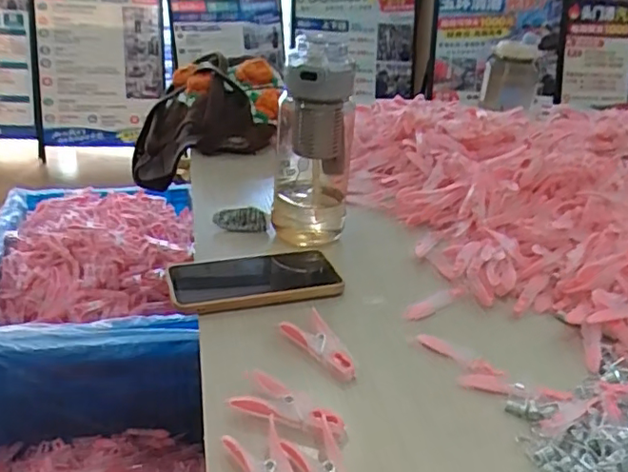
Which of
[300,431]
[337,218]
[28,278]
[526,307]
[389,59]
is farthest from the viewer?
[389,59]

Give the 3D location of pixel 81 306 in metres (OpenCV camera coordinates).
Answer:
(-0.427, 0.130, 1.075)

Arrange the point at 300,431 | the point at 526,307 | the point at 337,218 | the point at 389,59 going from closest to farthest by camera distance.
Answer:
the point at 300,431 → the point at 526,307 → the point at 337,218 → the point at 389,59

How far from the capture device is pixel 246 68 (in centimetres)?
91.2

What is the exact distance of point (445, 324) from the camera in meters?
0.517

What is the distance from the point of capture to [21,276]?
1.161 metres

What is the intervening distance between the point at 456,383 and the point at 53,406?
80.3 centimetres

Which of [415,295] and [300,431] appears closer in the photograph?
[300,431]

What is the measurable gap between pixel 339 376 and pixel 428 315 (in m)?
0.123

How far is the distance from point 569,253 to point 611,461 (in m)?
0.264

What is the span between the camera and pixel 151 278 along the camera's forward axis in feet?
3.812

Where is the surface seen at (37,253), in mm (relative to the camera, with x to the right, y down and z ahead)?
(-575, 37, 1219)

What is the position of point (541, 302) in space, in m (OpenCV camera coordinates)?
(0.216, 0.063, 0.554)

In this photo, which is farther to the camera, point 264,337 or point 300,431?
point 264,337

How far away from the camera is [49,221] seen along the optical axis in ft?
4.316

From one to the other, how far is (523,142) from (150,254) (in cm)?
81.6

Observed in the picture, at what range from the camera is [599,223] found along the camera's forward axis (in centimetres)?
64.6

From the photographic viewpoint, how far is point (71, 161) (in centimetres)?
268.6

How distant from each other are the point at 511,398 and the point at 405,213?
0.312 metres

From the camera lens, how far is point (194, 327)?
1011mm

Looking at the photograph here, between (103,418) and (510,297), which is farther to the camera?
(103,418)

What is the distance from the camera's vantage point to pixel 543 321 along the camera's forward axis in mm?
537

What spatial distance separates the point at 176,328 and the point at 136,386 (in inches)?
4.72
